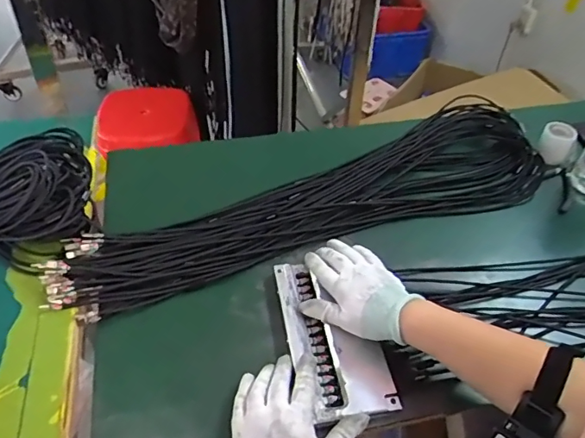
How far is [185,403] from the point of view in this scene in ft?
1.70

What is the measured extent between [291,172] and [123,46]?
0.99 metres

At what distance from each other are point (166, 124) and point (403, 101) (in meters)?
0.88

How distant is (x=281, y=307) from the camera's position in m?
0.59

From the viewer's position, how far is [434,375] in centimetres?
53.3

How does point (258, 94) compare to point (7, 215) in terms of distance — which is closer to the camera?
point (7, 215)

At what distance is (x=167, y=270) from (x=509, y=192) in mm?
515

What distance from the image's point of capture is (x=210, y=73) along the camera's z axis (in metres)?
1.33

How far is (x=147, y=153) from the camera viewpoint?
2.743 feet

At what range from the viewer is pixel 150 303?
1.929 ft

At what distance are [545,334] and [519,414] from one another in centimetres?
16.8

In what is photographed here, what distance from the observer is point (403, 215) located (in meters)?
0.71

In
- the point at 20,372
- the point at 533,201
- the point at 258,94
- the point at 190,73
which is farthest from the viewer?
the point at 190,73

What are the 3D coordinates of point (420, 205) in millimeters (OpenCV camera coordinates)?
(187, -20, 727)

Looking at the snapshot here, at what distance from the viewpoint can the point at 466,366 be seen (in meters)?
0.48

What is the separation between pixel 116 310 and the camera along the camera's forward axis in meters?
0.58

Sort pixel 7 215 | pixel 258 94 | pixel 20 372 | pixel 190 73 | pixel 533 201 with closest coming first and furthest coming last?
pixel 20 372 < pixel 7 215 < pixel 533 201 < pixel 258 94 < pixel 190 73

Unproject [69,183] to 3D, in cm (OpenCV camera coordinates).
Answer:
(-28.8, -4.6, 64.1)

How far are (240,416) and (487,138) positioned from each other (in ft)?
1.99

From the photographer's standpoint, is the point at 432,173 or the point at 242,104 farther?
the point at 242,104

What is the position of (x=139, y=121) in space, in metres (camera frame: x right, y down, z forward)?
(-0.432, -0.276, 1.402)

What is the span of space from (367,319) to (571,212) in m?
0.42

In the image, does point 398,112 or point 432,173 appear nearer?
point 432,173
